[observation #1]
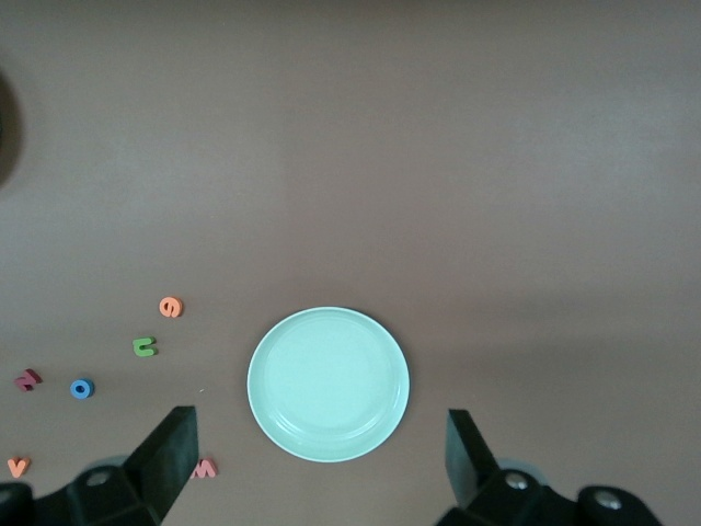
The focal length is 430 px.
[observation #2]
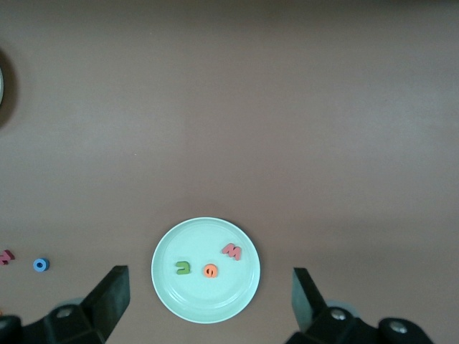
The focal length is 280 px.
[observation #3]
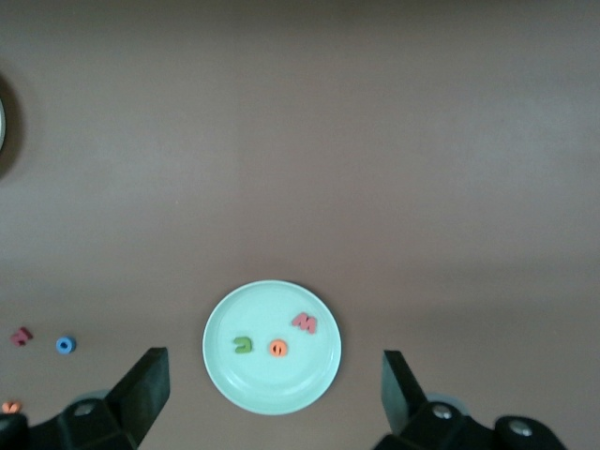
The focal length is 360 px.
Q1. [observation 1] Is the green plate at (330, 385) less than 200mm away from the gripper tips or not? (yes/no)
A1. No

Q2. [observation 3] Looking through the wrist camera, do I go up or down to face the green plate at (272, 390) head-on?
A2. down

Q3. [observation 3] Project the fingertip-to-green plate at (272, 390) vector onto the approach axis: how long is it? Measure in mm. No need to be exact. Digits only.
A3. 350

